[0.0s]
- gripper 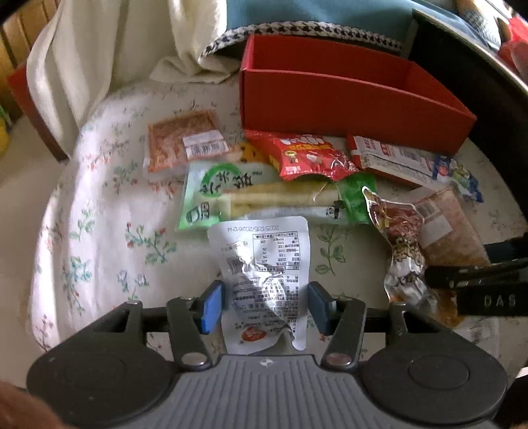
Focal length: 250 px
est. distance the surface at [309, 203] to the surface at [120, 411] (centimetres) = 17.1
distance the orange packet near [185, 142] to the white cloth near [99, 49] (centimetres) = 26.6
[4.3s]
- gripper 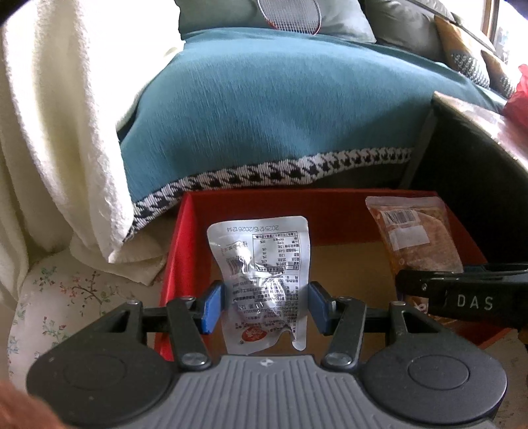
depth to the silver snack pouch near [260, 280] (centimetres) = 13.5
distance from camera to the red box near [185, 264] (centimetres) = 18.5
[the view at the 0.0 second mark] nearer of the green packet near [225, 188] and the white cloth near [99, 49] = green packet
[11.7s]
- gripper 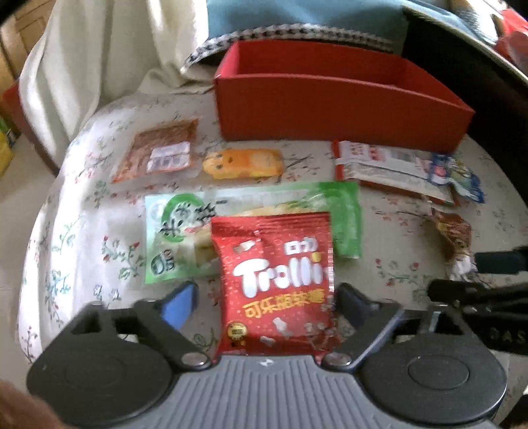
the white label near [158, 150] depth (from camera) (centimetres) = 20.2
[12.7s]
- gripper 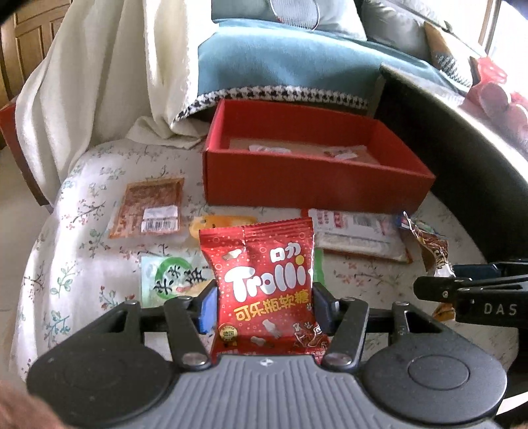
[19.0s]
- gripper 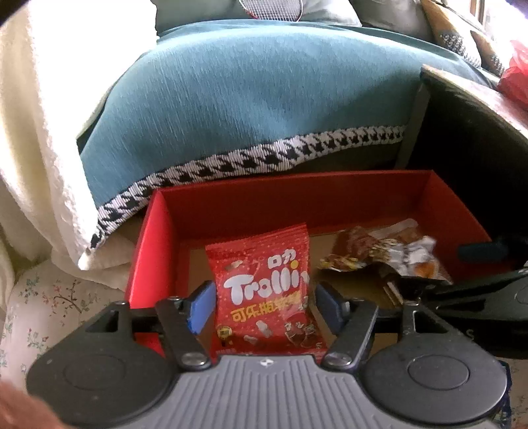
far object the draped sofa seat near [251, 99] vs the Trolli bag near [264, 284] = draped sofa seat
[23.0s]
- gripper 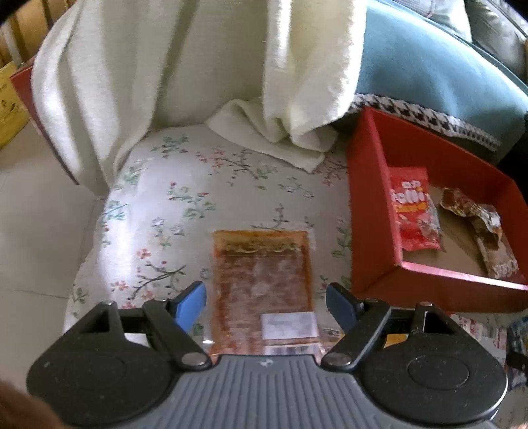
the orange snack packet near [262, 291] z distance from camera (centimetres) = 14.2
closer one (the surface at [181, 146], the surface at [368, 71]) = surface at [368, 71]
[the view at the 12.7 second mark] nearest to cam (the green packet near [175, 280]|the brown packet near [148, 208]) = green packet
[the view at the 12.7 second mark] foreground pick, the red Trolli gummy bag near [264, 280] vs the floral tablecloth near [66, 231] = red Trolli gummy bag
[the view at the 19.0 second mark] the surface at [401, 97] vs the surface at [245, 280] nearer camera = surface at [245, 280]
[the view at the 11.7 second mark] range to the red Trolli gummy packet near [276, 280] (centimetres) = 13.5
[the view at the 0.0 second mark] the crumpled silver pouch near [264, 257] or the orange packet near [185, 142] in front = crumpled silver pouch
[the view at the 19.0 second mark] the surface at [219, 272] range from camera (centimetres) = 14.4
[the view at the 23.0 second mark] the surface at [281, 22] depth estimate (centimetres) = 13.2
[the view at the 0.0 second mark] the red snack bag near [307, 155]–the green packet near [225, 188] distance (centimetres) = 7.1
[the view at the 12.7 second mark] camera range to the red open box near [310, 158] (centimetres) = 23.5
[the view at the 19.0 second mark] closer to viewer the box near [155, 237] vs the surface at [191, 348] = surface at [191, 348]
